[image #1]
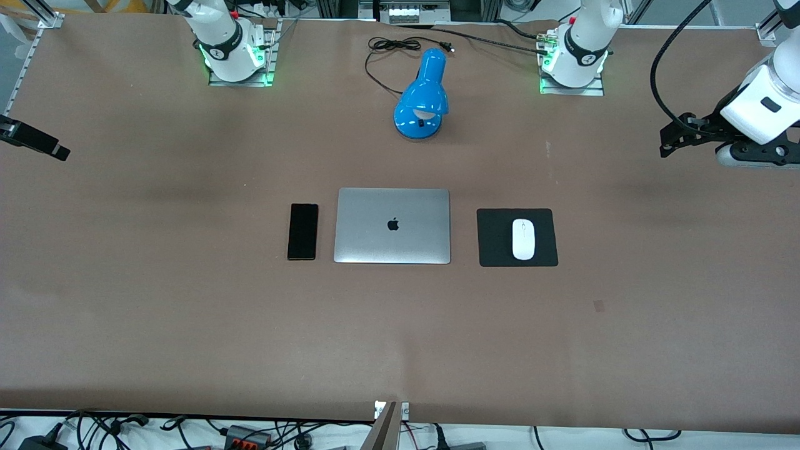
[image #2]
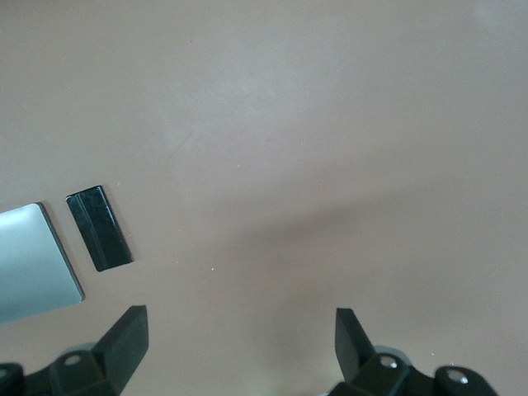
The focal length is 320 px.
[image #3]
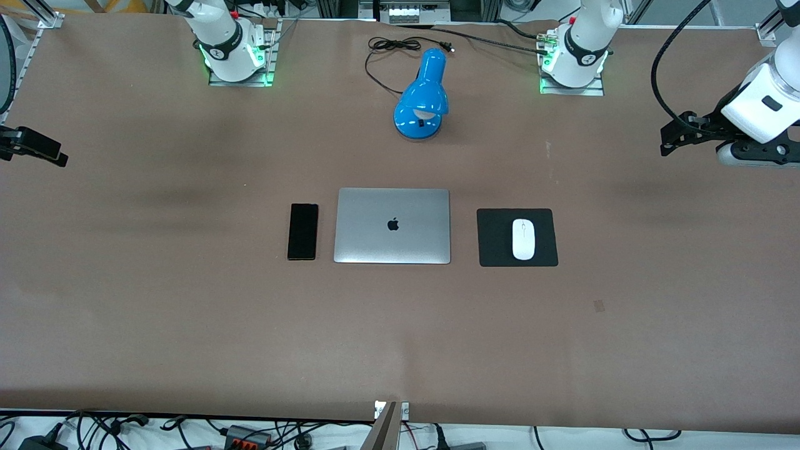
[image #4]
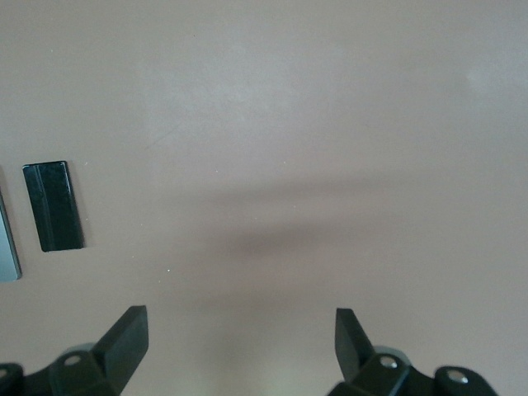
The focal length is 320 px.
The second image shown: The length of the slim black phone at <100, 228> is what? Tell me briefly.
It measures roughly 6.3 in.
